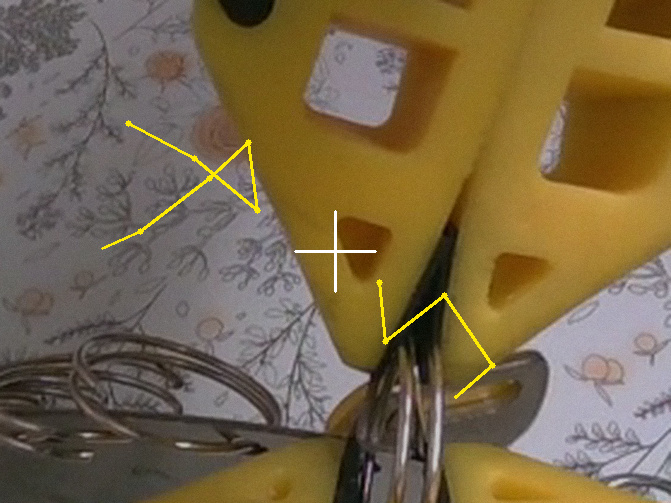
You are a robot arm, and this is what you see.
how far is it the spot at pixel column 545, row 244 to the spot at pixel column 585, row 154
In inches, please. 0.5 inches
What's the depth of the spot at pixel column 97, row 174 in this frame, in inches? 15.2 inches
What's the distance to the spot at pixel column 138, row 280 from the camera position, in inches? 13.9 inches
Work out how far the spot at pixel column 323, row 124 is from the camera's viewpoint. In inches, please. 3.0 inches
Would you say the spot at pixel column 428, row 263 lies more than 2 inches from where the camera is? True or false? true
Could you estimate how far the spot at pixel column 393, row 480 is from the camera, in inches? 3.4 inches
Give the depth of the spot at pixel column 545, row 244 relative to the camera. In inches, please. 3.1 inches
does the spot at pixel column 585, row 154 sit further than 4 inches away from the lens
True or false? false
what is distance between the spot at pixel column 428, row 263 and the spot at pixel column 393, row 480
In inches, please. 0.8 inches
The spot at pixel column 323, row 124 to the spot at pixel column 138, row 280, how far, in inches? 11.3 inches
